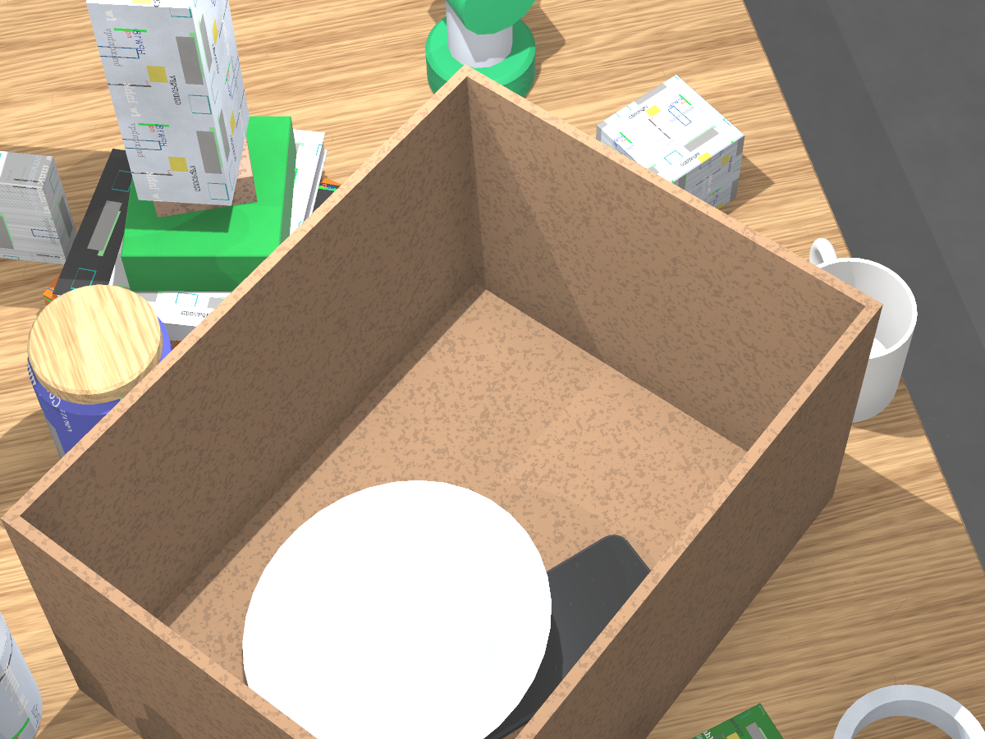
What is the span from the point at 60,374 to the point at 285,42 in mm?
422

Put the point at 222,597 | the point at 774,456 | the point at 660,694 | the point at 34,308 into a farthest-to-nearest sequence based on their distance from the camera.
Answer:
the point at 34,308, the point at 222,597, the point at 660,694, the point at 774,456

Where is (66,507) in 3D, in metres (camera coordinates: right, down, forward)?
(-0.234, 0.076, 1.089)

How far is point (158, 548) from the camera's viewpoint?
3.959 ft

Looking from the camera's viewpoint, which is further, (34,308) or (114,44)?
(34,308)

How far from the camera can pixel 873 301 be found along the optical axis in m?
1.12

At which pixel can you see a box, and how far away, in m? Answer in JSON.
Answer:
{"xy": [175, 94], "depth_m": 1.192}

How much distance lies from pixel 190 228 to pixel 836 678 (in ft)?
1.67

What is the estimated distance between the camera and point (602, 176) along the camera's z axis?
119.8 cm

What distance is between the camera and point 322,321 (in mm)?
1230

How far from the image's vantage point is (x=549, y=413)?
1337 millimetres

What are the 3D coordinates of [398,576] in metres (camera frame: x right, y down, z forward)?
(-0.059, 0.131, 1.252)

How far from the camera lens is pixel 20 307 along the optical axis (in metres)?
1.40

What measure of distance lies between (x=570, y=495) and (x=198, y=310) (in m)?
0.28

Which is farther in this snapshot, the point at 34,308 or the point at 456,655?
the point at 34,308

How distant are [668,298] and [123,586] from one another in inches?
14.98

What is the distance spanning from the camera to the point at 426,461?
4.324 feet

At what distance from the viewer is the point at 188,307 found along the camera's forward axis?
1.32 m
